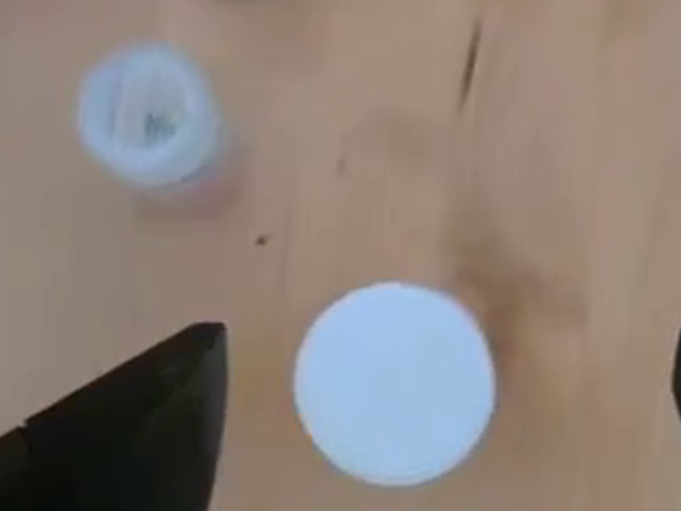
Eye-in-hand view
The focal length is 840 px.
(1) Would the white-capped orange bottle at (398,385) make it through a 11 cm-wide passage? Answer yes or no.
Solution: Yes.
